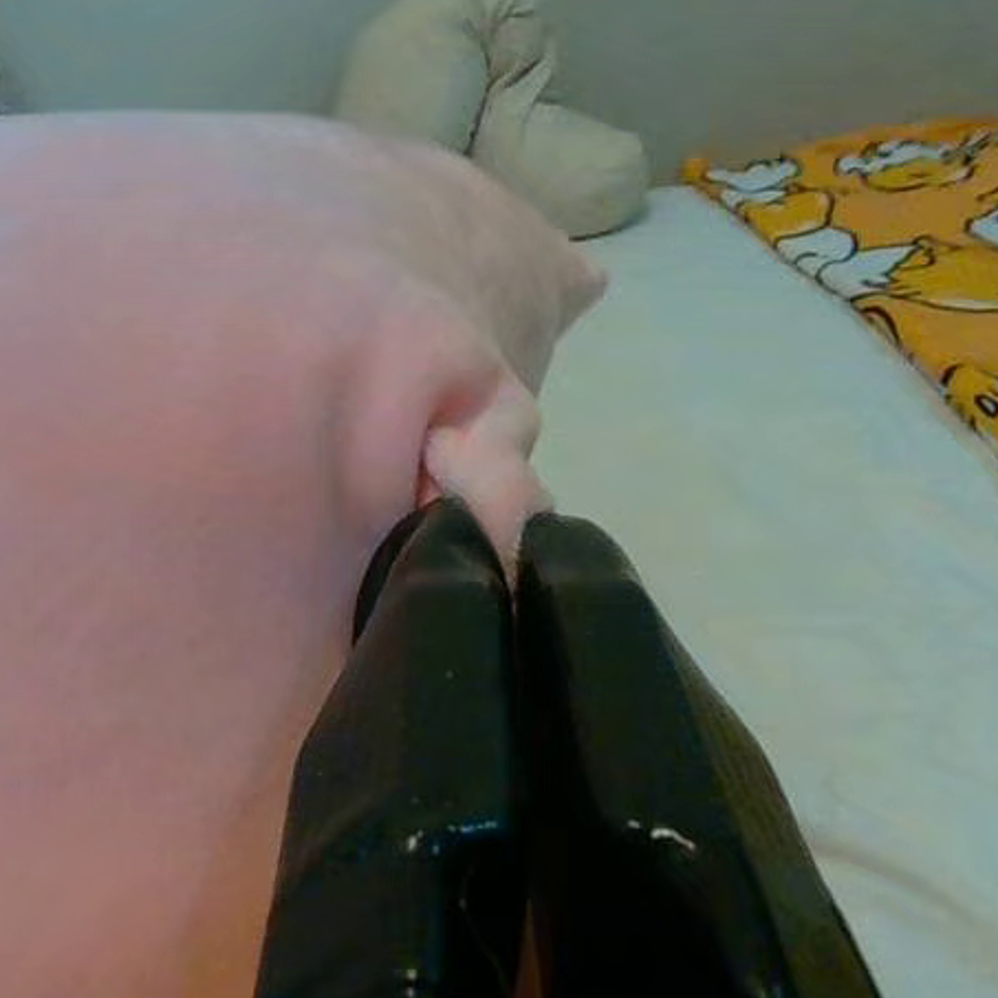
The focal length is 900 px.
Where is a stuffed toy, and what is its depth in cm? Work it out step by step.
Position in the image: (483, 89)
Edge pixels: (373, 19), (646, 158)
Span in the image = √((646 − 373)² + (158 − 19)²) = 306 px
Physical span ≈ 34.2 cm
Depth = focal length × physical span / span in the image = 900 × 34.2 / 306 = 100.6 cm
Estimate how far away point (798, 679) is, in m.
0.402
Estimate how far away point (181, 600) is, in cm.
9.4
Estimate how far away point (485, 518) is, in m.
0.092
